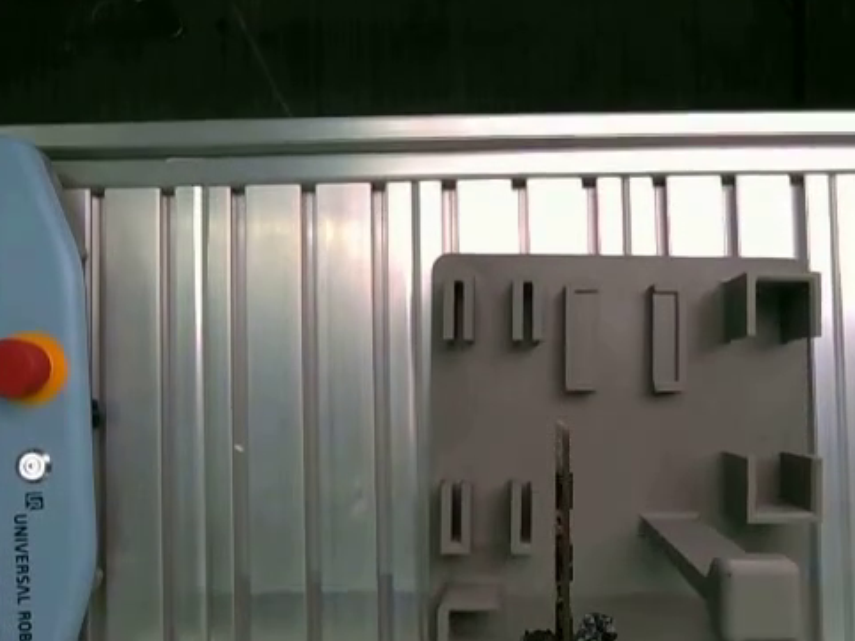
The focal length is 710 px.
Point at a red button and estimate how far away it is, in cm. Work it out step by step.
Pixel: (15, 368)
Endpoints: (15, 338), (15, 398)
Span in the image = 398 - 338 = 60 px
True span ≈ 2.9 cm
Distance = focal length × true span / span in the image = 710 × 2.9 / 60 = 34.3 cm
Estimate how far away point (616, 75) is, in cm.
120.7
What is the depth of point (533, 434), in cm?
38.6
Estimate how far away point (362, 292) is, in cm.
39.2
